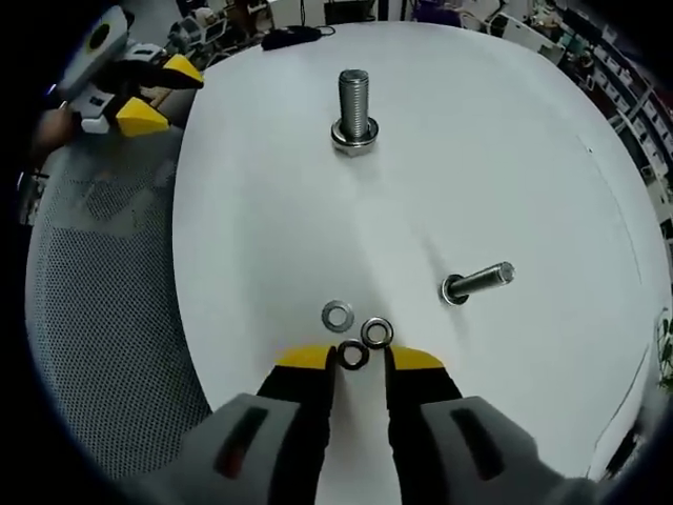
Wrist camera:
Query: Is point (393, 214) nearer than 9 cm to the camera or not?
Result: No.
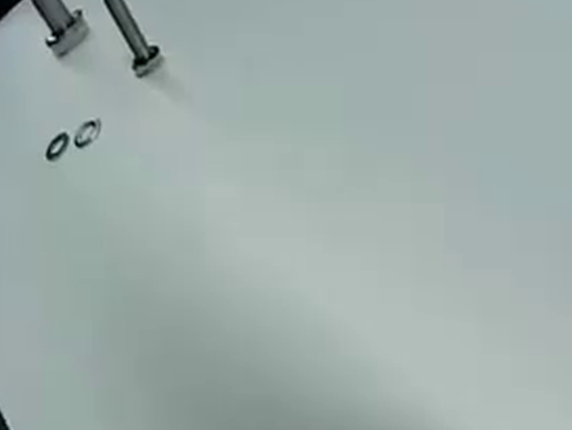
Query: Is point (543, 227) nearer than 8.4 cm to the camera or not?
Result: No.
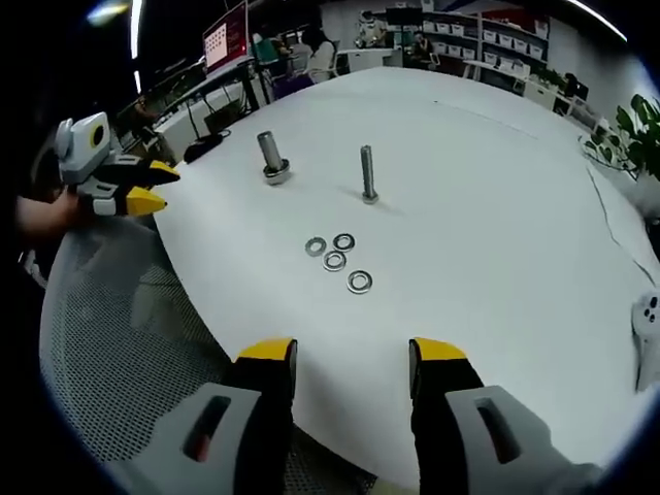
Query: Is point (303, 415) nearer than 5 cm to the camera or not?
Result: No.
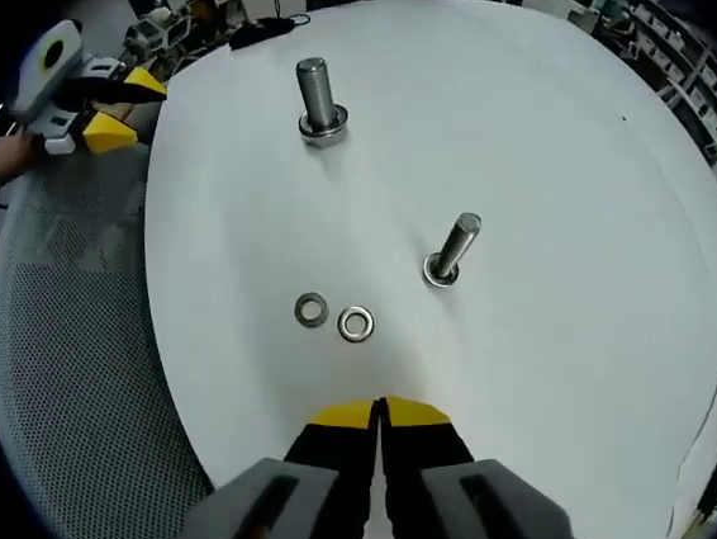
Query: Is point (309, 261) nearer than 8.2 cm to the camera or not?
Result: No.
